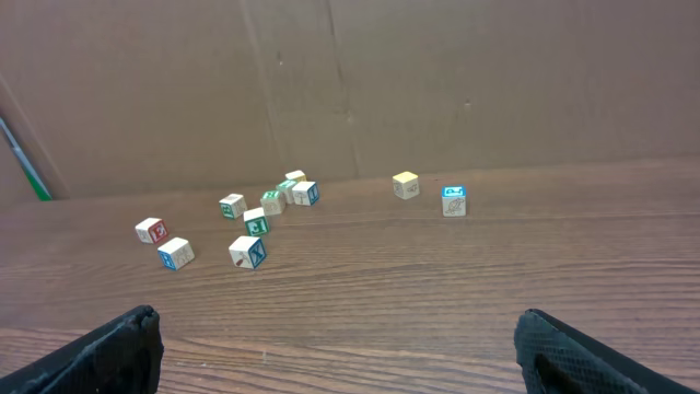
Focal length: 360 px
Operator: Please report the distance between the lens and pixel <370, 233>.
[1] 33.5 cm
[2] 68.9 cm
[3] 48.0 cm
Robot: 3
Operator: Guess how far pixel <214, 313> is from the lens.
[1] 27.0 cm
[2] 39.0 cm
Robot: 2
Operator: Next, the distance between pixel <287, 290> and pixel <214, 313>.
[1] 13.2 cm
[2] 8.2 cm
Robot: 2
